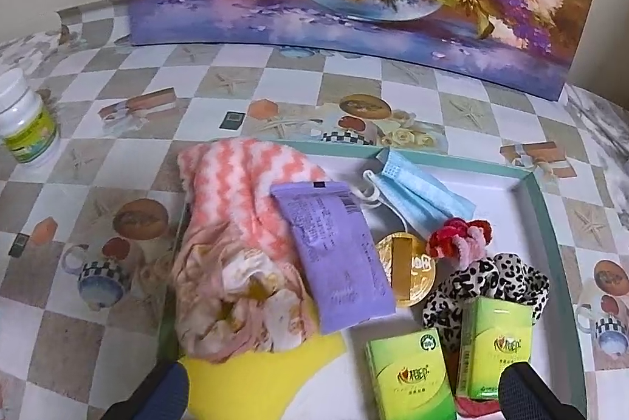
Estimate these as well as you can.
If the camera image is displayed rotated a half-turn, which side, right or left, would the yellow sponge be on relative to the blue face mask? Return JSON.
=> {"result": "right"}
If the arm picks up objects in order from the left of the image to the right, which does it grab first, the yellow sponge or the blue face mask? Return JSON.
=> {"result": "the yellow sponge"}
